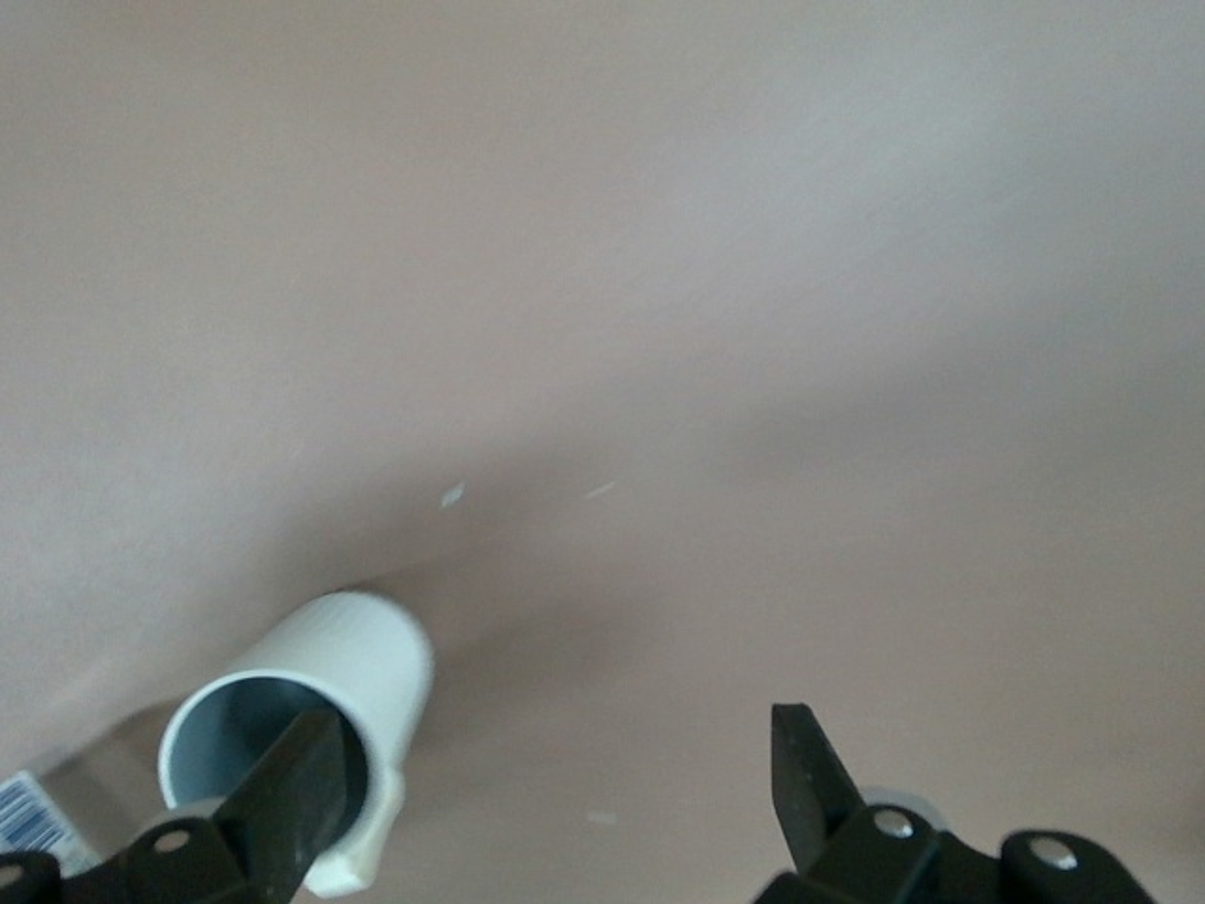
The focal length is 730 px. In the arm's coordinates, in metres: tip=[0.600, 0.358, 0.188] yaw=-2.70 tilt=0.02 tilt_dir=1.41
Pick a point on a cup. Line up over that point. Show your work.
Cup: pixel (353, 654)
Going straight down, the gripper lands at: (584, 531)
Offset right in the image ≈ -0.092 m
Offset up in the image ≈ -0.036 m
Image right, in the arm's axes = (cos(yaw), sin(yaw)) = (cos(-2.70), sin(-2.70)) = (-0.904, -0.427)
Image up, in the arm's axes = (-sin(yaw), cos(yaw)) = (0.427, -0.904)
Move = offset right × image right + offset up × image up = -0.092 × (-0.904, -0.427) + (-0.036) × (0.427, -0.904) = (0.068, 0.072) m
New position = tip + move = (0.600, 0.358) + (0.068, 0.072) = (0.668, 0.430) m
Distance to move = √(0.068² + 0.072²) = 0.099 m
Already lined up (within 0.02 m)? 0.099 ≥ 0.02, so no
